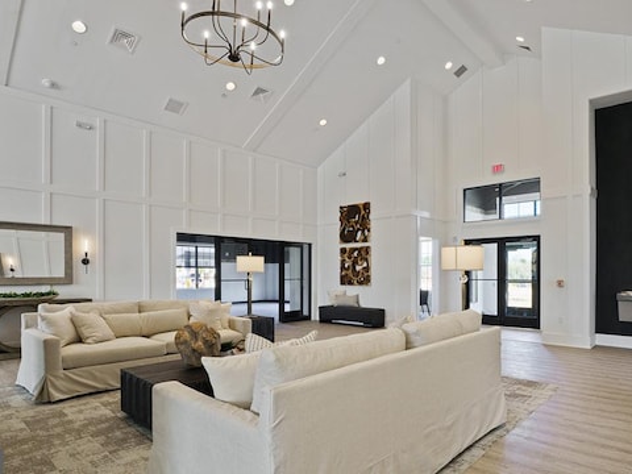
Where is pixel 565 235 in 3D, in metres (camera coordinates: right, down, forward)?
(4.20, -0.03, 7.13)

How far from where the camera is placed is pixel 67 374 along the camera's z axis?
437 cm

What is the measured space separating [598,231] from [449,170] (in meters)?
3.81

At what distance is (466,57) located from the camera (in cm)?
926

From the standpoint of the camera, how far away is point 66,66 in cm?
675

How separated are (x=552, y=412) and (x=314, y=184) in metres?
8.35

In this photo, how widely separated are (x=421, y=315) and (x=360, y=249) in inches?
81.5

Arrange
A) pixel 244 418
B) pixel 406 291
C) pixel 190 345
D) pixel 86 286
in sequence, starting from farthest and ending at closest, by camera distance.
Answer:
pixel 406 291 > pixel 86 286 > pixel 190 345 > pixel 244 418

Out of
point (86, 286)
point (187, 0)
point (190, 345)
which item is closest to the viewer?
point (190, 345)

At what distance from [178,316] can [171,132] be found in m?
4.05

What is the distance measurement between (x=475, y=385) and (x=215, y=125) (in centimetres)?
719

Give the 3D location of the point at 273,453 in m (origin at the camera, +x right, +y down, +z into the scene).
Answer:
(-0.18, 0.91, 1.87)

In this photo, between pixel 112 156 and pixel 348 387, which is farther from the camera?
pixel 112 156

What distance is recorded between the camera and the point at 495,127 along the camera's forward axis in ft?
30.8

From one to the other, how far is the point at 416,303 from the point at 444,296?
1.09m

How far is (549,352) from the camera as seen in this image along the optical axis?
21.1 feet

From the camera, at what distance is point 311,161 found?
36.1 feet

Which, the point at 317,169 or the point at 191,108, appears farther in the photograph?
the point at 317,169

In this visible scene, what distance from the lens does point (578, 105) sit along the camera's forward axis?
708 centimetres

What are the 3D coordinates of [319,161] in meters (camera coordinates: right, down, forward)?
(0.10, -1.91, 11.15)

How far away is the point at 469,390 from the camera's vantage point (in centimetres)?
309

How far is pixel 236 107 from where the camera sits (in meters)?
8.52

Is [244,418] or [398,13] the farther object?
[398,13]
